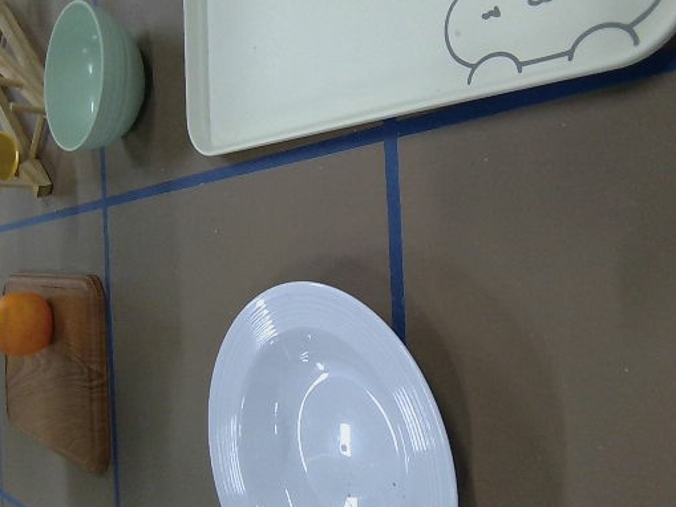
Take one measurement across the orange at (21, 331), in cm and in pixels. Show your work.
Physical size ~ 7.2 cm
Endpoints: (21, 292), (21, 355)
Size in pixels = 355 - 292 = 63 px
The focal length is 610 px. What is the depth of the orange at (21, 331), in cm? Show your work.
Distance = focal length * physical size / size in pixels = 610 * 7.2 / 63 = 69.7 cm
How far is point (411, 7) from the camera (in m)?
0.351
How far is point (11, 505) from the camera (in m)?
0.899
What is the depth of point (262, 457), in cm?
43.2
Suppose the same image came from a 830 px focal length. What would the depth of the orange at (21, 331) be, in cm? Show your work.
Distance = focal length * physical size / size in pixels = 830 * 7.2 / 63 = 94.9 cm
